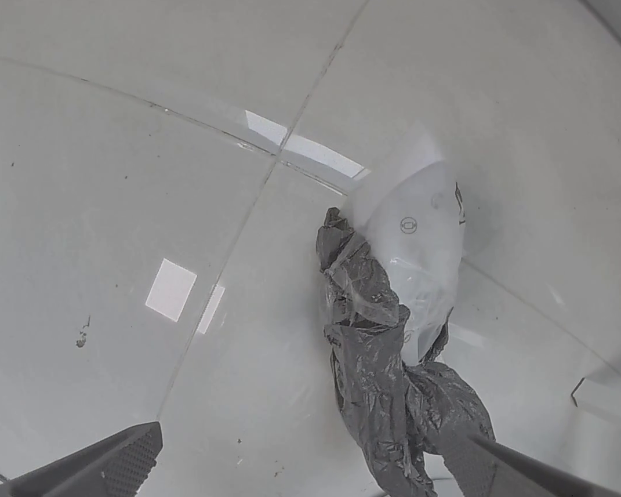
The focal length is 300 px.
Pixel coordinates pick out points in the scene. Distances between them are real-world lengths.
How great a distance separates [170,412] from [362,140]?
24.7cm

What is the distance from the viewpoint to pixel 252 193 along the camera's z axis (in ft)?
0.669

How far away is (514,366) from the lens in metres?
0.227

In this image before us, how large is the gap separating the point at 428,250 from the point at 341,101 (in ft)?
0.449

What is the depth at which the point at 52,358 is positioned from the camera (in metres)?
0.180

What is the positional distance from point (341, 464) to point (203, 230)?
0.211 metres

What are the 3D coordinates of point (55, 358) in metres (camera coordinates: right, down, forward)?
(-0.203, 0.082, 0.180)

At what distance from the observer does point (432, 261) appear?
139 millimetres

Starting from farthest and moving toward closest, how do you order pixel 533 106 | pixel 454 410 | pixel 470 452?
pixel 533 106 → pixel 454 410 → pixel 470 452

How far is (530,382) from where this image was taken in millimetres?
229

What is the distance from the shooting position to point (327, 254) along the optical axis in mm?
172

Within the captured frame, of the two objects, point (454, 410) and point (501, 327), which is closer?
point (454, 410)

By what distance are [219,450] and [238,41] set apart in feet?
1.040

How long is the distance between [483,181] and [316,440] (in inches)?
9.63

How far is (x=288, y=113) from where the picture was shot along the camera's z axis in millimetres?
209

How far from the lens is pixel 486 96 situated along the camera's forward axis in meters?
0.231

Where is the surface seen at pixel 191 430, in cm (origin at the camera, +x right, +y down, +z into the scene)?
(-9.0, 13.7, 19.2)

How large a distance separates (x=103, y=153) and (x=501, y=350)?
35.6cm

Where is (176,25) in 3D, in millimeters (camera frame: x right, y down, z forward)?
(-104, -183, 201)

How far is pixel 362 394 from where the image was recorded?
0.127 metres

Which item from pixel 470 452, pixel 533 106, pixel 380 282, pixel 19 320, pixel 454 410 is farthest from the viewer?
pixel 533 106

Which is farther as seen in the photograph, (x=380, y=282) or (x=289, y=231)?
(x=289, y=231)

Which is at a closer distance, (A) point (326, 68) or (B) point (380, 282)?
(B) point (380, 282)
